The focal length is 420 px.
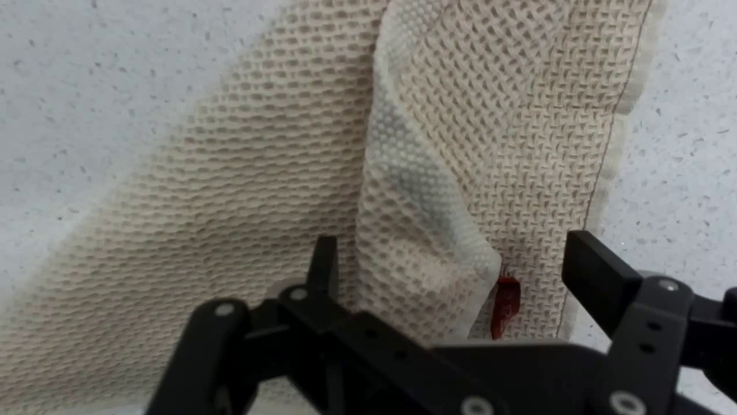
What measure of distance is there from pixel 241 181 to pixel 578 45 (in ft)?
0.458

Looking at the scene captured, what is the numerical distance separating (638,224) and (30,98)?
268mm

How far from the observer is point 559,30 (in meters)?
0.157

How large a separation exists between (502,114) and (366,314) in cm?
10.3

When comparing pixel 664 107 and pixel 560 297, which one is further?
pixel 560 297

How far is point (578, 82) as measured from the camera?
0.164 meters

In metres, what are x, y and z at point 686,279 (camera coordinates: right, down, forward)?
(0.142, 0.035, 0.191)

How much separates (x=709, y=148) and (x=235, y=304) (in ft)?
0.627

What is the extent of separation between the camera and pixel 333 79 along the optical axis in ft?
0.496

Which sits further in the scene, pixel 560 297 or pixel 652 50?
pixel 560 297

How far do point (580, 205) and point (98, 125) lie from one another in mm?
209

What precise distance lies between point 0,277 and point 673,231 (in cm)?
31.8

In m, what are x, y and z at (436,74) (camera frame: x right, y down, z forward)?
(0.024, -0.048, 0.159)

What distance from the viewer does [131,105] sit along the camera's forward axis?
6.99 inches

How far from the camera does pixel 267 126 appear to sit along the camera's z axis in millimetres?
153

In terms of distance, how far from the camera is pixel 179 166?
0.160 meters

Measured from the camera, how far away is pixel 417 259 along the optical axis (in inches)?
6.37

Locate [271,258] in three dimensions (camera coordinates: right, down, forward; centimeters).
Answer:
(-4.4, 2.4, 18.4)

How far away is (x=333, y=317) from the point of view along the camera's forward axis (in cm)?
10.1

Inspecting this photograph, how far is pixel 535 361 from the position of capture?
88 mm

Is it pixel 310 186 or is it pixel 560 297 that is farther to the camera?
pixel 560 297
